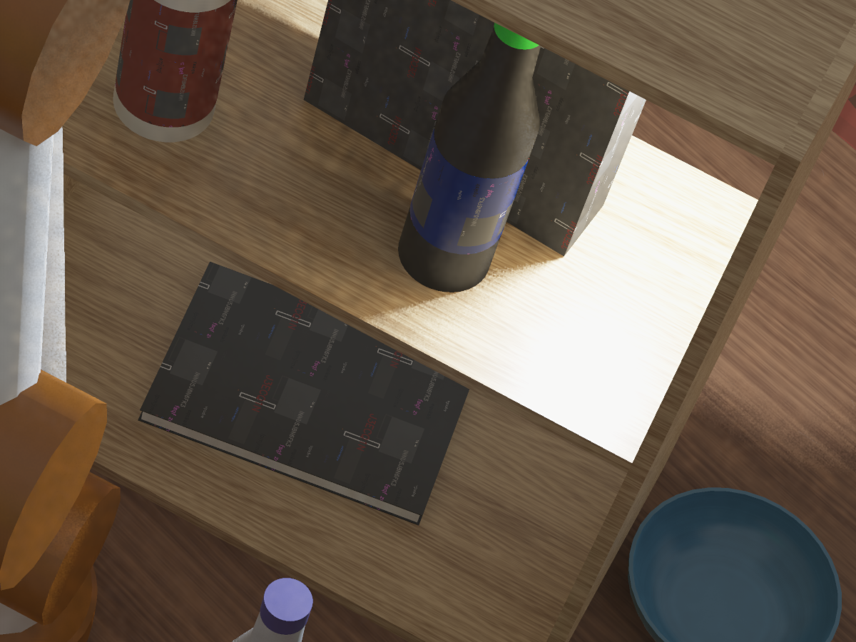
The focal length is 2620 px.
What depth would a depth sensor at the camera report for the spot at pixel <590, 588>?
a: 1.72 m
b: 0.82 m
Answer: a
Is the distance from the camera to the bottle at <473, 167> smaller than the distance from the camera to the book at <304, 396>?
a: No
b: Yes
Answer: b
how far is it the book at <304, 396> to the bowl at <732, 572>
a: 0.61 m
b: 0.34 m
Answer: b
